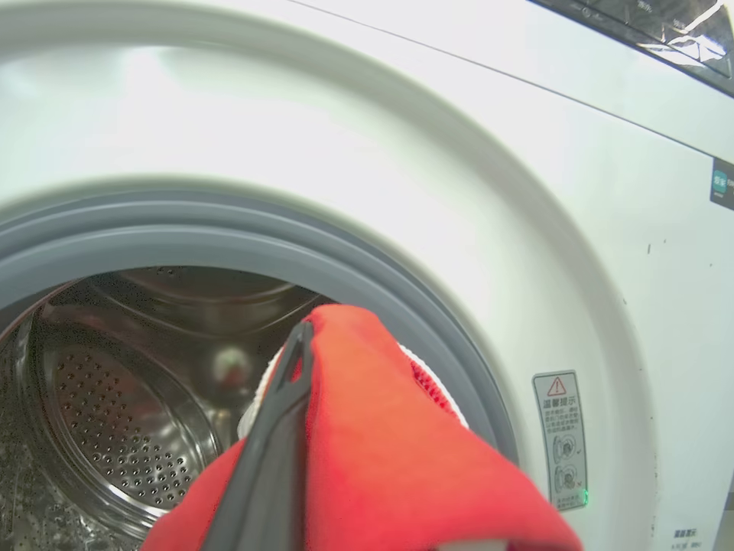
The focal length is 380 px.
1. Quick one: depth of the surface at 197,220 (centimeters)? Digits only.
13
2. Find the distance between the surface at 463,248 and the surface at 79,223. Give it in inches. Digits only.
6
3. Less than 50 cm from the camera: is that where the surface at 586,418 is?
yes
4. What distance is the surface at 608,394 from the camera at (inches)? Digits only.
7
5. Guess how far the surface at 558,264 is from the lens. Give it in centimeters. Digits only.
18
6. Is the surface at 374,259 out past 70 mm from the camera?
yes
